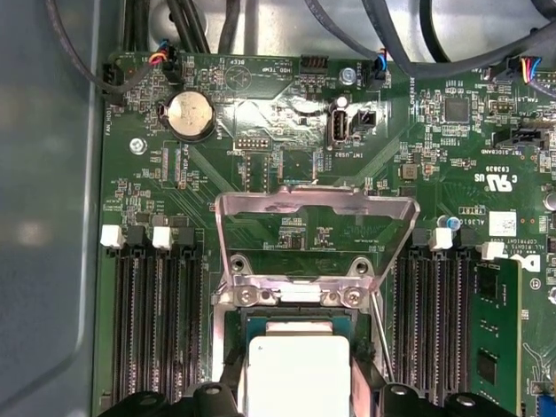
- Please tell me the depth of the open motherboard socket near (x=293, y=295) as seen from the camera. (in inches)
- 5.9 in
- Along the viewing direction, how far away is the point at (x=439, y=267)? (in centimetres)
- 15.6 cm
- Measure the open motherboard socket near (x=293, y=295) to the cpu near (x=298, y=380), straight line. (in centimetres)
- 3.5 cm
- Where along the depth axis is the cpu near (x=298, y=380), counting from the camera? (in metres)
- 0.145 m
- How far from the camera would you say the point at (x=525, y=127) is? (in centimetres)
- 16.3 cm
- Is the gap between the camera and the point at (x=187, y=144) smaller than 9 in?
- Yes
